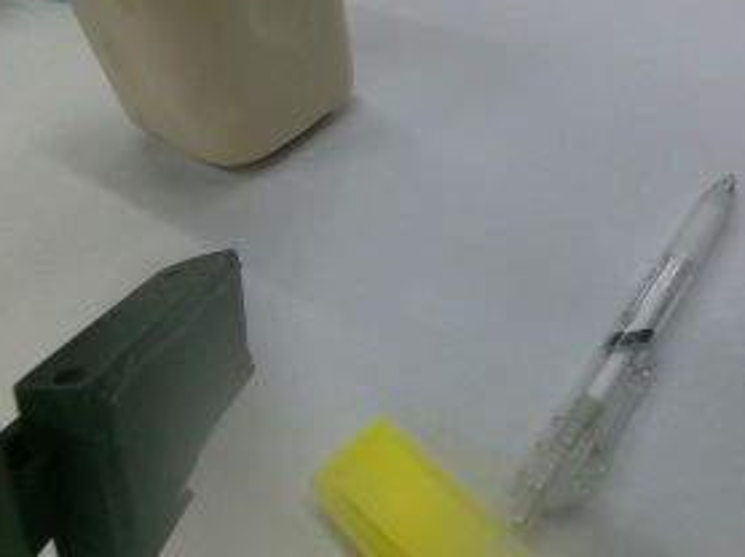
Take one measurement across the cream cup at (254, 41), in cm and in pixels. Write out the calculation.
Physical size ≈ 9.5 cm
Edges: (89, 41), (349, 41)
Size in the image = 349 - 89 = 260 px
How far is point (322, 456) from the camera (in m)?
0.147
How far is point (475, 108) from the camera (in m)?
0.259
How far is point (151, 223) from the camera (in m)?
0.213
